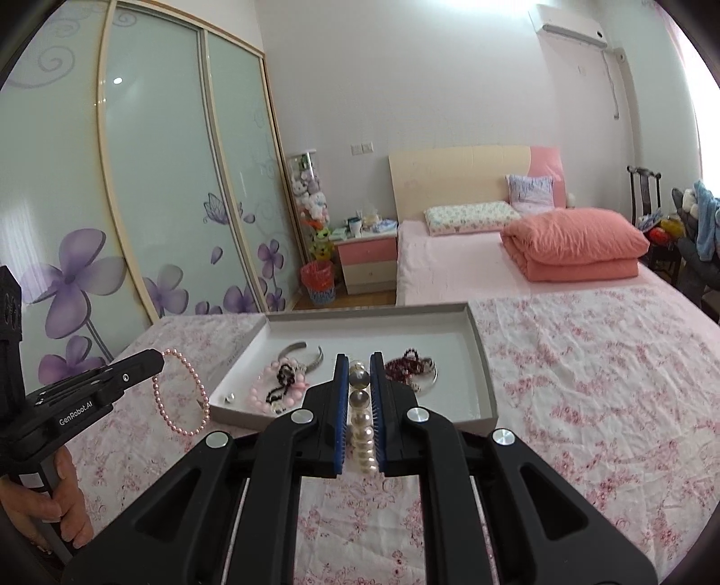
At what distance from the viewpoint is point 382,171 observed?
211.4 cm

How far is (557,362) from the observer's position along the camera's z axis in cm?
27.2

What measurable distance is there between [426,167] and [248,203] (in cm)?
135.3

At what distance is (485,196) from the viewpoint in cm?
197.2

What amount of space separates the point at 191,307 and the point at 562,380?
1.415 meters

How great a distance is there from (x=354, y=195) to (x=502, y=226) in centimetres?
122.2

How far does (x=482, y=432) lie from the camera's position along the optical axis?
21.1cm

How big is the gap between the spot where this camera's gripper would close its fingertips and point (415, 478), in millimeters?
151

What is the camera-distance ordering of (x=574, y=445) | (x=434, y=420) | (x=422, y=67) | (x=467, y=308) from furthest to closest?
1. (x=422, y=67)
2. (x=467, y=308)
3. (x=574, y=445)
4. (x=434, y=420)

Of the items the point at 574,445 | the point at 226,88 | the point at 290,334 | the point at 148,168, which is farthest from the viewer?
the point at 226,88

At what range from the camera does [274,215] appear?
2.045 metres

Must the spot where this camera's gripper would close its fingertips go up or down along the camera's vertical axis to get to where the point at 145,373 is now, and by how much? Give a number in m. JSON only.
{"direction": "down", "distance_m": 0.023}

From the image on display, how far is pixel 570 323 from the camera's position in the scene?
32.9 centimetres

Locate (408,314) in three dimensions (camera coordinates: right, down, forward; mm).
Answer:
(73, 33, 407)

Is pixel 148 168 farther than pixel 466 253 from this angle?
No

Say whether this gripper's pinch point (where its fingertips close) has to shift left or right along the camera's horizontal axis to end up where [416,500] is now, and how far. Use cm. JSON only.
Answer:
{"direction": "right", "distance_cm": 4.6}

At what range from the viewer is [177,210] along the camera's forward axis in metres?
1.109

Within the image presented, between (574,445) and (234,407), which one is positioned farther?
(234,407)

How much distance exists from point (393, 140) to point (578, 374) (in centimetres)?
218.4

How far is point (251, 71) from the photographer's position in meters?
1.595

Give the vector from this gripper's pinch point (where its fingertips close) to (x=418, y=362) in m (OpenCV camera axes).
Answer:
(0.069, 0.047, 0.191)

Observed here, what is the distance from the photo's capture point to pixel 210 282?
4.409 ft

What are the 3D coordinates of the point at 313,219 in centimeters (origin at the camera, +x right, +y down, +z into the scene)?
(-36.9, -58.3, 216.7)

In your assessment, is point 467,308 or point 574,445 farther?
point 467,308

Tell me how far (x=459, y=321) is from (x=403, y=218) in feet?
6.278

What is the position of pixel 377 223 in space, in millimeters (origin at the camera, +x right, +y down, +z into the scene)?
(142, -543, 2146)

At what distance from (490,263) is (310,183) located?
147.4 cm
